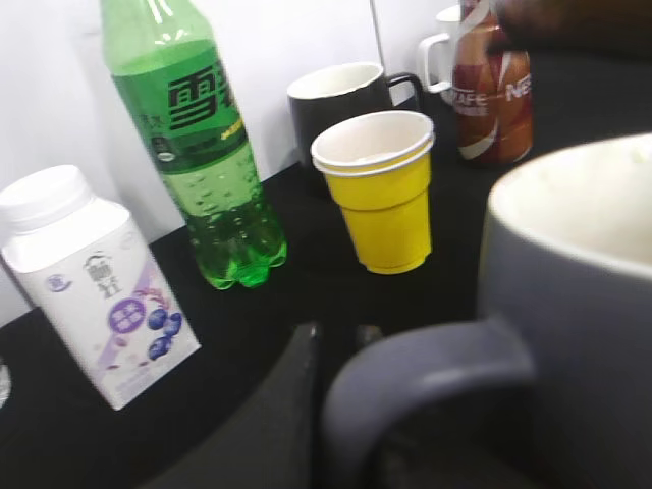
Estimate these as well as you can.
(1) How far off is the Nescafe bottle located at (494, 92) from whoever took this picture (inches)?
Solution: 14.6 inches
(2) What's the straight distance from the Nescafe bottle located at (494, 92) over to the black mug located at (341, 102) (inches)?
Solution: 4.4 inches
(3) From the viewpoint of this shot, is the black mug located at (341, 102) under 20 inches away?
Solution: yes
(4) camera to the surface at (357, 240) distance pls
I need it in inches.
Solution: 12.1 inches
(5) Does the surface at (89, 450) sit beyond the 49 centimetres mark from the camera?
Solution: no
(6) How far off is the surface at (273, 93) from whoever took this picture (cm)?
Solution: 45.7 centimetres
